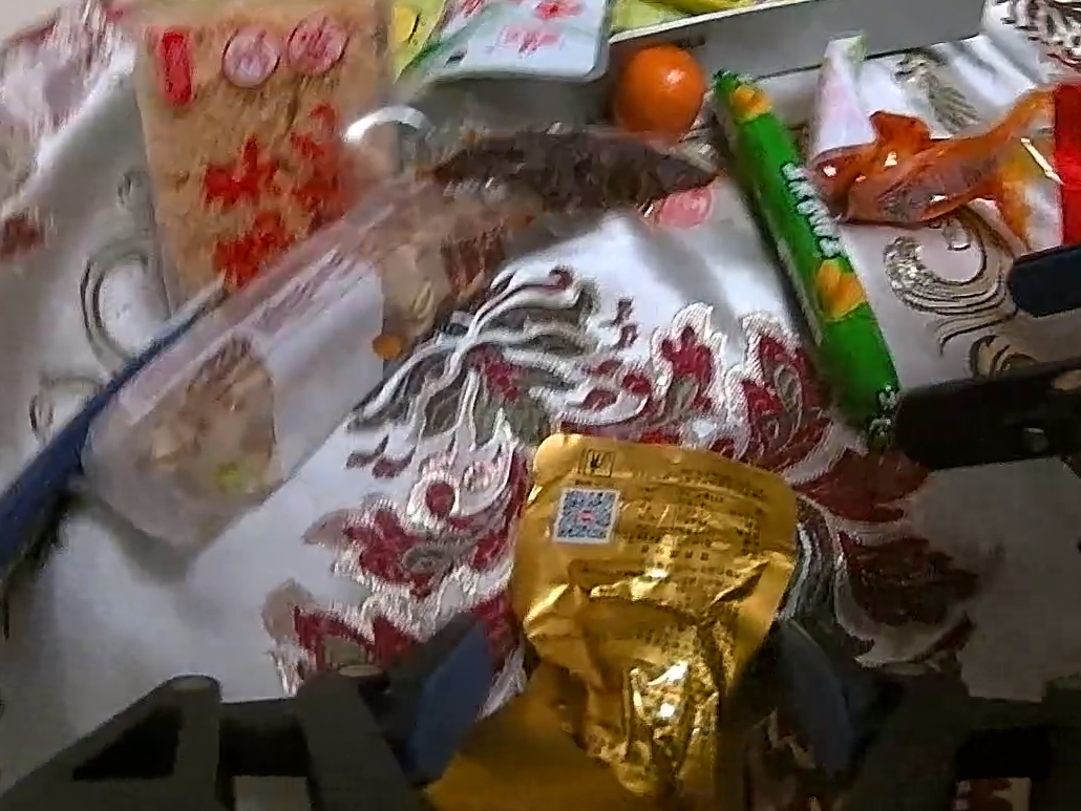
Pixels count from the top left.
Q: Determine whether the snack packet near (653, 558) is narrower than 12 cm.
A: yes
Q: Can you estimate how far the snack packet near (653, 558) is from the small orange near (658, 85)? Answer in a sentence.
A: The vector from the small orange near (658, 85) to the snack packet near (653, 558) has a length of 15.5 cm.
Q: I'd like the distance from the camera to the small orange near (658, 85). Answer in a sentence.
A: Seen from the camera, the small orange near (658, 85) lies at a depth of 22.7 cm.
